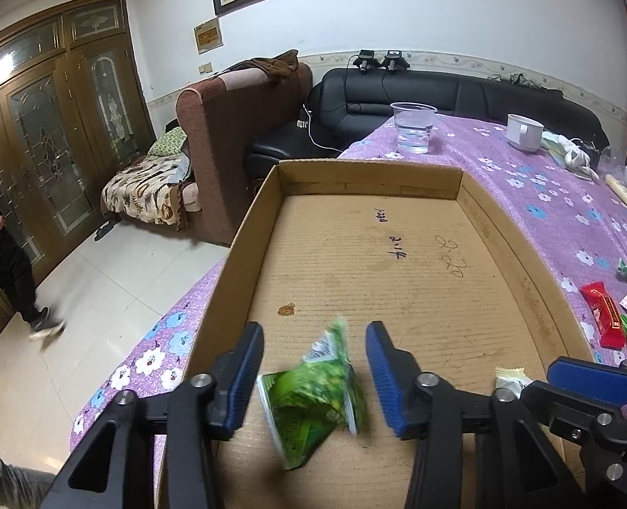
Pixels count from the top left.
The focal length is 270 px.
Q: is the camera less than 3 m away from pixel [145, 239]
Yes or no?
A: Yes.
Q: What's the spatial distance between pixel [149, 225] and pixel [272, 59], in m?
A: 1.58 m.
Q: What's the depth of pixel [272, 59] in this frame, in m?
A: 1.22 m.
